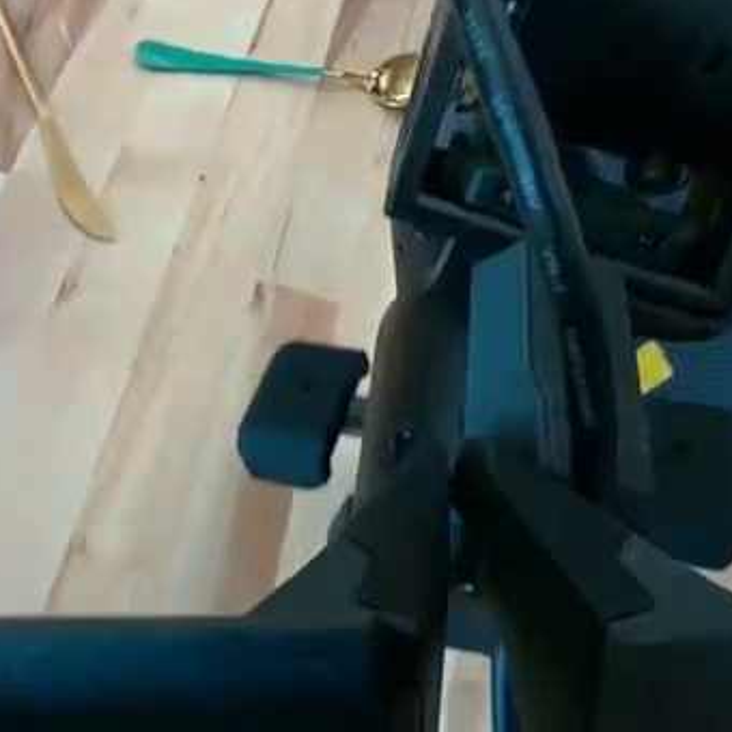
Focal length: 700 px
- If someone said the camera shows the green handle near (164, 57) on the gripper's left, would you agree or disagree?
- Agree.
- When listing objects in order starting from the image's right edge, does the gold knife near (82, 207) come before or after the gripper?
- After.
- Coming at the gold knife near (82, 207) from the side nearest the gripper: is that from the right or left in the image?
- Right.
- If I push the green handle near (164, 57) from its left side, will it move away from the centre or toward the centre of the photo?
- Toward the centre.
